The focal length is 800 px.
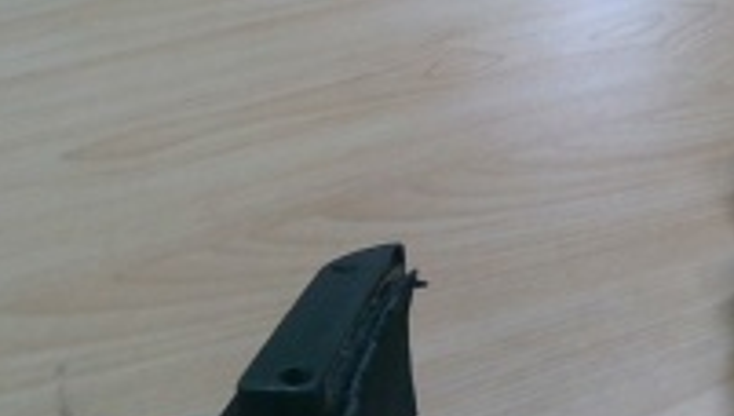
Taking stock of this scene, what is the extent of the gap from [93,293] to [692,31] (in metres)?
0.237

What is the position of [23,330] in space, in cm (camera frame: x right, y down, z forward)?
(-9.3, 3.5, 24.0)

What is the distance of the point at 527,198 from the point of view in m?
0.256

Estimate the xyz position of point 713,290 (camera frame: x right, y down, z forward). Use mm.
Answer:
(106, 25, 227)

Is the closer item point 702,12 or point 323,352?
point 323,352

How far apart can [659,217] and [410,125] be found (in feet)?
0.300

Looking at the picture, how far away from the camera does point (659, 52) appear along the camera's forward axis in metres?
0.299

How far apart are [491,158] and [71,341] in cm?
13.8

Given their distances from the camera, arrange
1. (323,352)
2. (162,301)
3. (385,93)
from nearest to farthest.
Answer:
(323,352) < (162,301) < (385,93)

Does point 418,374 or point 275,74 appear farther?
point 275,74

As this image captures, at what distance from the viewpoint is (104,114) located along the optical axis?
0.295 m

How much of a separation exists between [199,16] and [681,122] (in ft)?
0.617

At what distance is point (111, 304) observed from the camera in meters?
0.243

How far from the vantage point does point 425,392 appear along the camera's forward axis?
215 mm

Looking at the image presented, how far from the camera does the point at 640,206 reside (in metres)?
0.251

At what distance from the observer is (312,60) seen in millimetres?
308

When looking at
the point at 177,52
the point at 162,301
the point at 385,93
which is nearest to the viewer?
the point at 162,301

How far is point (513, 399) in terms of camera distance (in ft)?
0.691

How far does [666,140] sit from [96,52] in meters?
0.209

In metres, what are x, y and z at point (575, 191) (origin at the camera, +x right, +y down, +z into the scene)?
(0.069, -0.006, 0.257)

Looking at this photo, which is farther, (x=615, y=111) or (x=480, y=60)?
(x=480, y=60)

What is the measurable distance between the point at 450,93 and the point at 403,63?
23 mm

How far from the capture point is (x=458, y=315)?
0.753 ft
